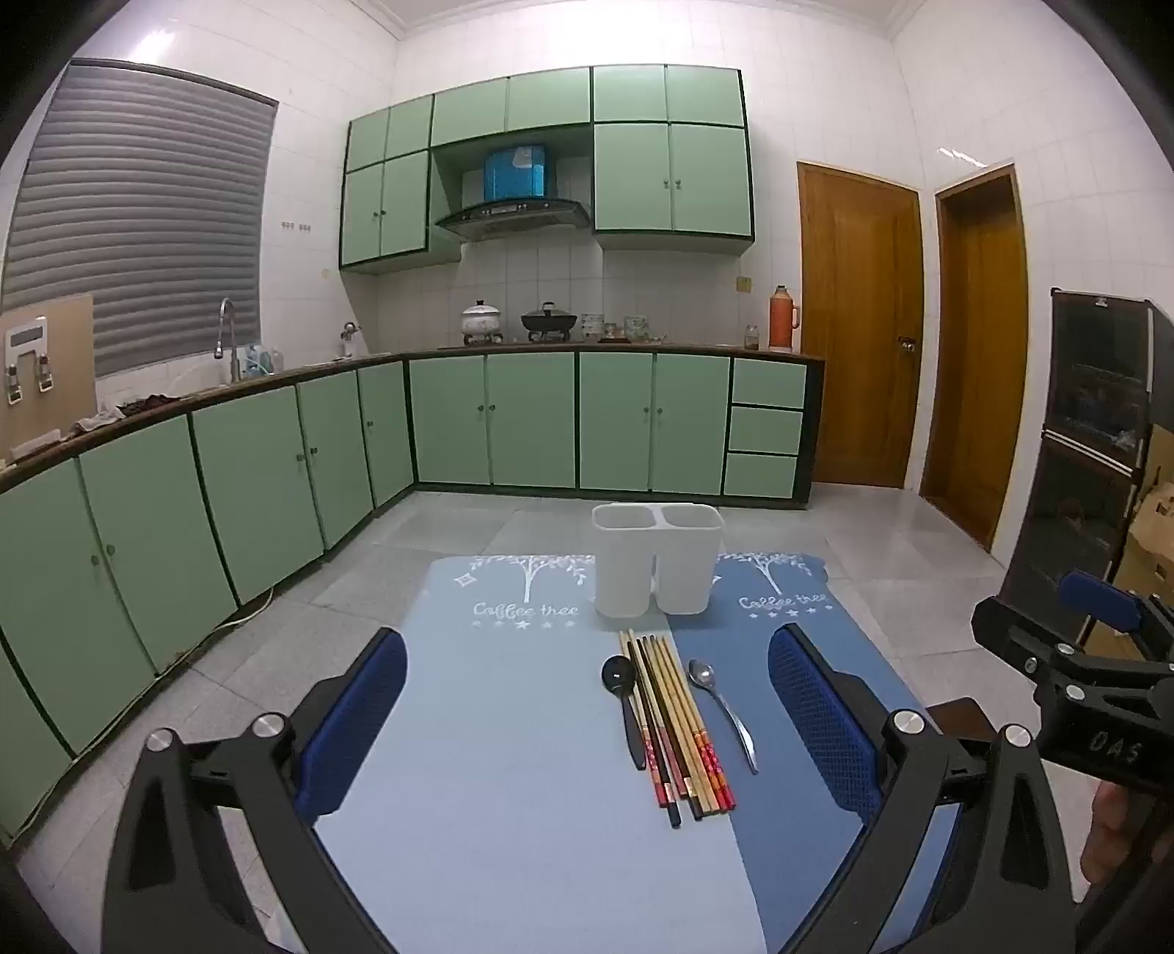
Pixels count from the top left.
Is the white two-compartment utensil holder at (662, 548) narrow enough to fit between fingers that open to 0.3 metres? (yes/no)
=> yes
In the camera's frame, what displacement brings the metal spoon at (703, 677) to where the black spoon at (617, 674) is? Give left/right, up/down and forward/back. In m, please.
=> left 0.087 metres, then up 0.006 metres, then forward 0.005 metres
